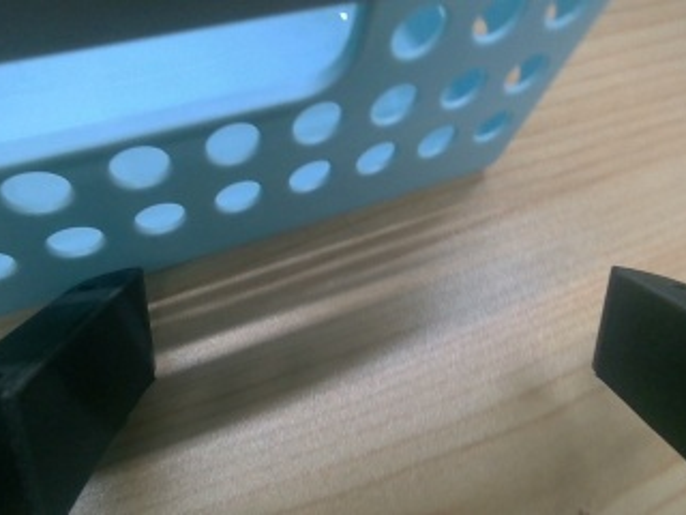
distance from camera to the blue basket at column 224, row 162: 81 mm.
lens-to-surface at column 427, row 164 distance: 115 mm.
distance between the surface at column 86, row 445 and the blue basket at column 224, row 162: 49 mm.
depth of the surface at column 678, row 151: 153 mm.
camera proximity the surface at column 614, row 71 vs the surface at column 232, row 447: The surface at column 232, row 447.
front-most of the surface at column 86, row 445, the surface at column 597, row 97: The surface at column 86, row 445.
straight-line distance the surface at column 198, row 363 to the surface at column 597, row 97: 152 mm.
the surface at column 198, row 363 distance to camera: 102 mm.
